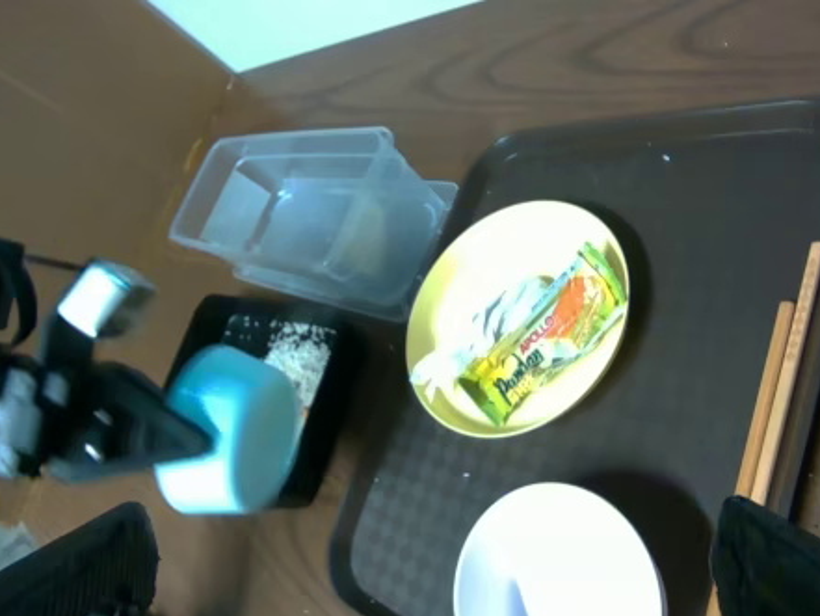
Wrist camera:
* **the plate at <558, 587> observed depth:** 35.3 cm
* **forward TCP travel left to the chopstick at <806, 300>:** 23.5 cm
* **the chopstick at <806, 300> horizontal side vs hand:** Right
